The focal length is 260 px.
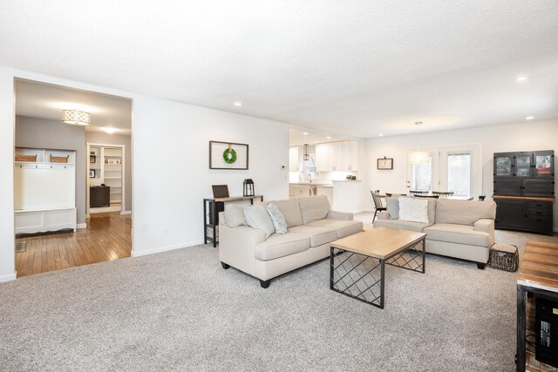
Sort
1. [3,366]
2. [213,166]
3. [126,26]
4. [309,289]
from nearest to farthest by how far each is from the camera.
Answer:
[3,366], [126,26], [309,289], [213,166]

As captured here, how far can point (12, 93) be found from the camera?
10.2ft

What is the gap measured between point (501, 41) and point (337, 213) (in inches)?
117

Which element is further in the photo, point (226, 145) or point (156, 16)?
point (226, 145)

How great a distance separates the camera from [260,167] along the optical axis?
571 centimetres

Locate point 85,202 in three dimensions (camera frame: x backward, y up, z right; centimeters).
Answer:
(-663, -42, -487)

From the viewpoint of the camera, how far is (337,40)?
2.38 m

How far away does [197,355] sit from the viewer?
1817mm

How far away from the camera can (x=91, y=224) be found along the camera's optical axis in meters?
6.66

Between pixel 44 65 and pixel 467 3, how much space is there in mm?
4150

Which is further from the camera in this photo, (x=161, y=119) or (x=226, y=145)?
(x=226, y=145)

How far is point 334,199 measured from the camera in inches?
355

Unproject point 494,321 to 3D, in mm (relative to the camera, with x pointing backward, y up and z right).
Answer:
(-2213, -1139, 1818)

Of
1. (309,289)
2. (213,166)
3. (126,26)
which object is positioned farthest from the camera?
(213,166)

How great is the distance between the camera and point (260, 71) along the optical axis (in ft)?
10.2

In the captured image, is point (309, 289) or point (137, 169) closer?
point (309, 289)

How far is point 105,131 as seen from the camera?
7.60m

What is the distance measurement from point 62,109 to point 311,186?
274 inches

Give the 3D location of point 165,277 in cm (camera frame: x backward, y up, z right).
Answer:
(-320, -111, -139)

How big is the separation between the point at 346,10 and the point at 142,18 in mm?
1588

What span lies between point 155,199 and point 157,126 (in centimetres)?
119

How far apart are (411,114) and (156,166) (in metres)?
4.84

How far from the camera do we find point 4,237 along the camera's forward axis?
3074 millimetres
